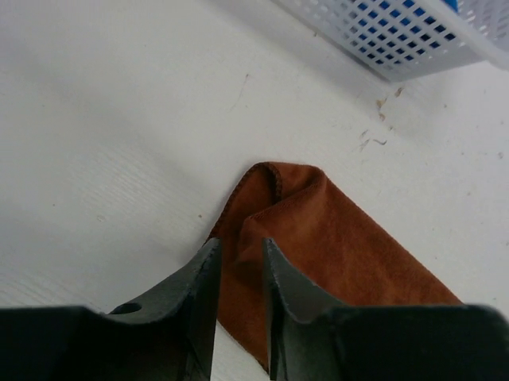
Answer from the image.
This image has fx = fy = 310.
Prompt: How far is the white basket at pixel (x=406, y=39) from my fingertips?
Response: Looks like 221 mm.

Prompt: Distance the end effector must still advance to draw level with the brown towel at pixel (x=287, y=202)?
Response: Estimated 74 mm.

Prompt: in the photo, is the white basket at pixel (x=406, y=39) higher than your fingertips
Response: Yes.

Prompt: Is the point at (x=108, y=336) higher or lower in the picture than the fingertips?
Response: The point at (x=108, y=336) is lower in the picture.

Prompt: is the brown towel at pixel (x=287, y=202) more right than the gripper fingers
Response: Yes

